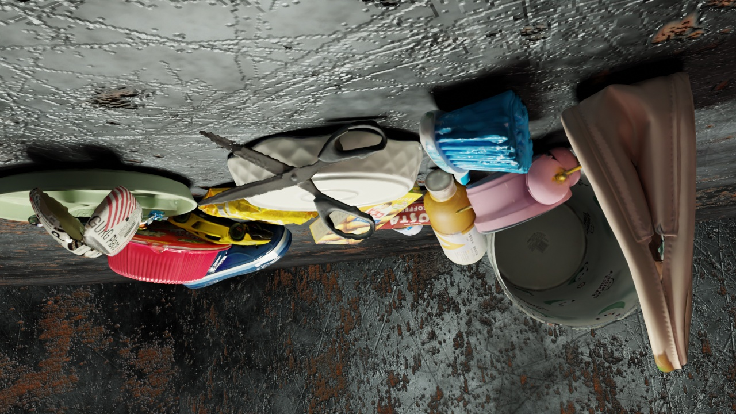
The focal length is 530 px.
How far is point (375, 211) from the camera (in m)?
0.706
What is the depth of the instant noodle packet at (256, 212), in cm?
69.7
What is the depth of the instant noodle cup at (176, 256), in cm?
77.1
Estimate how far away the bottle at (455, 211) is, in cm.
74.5
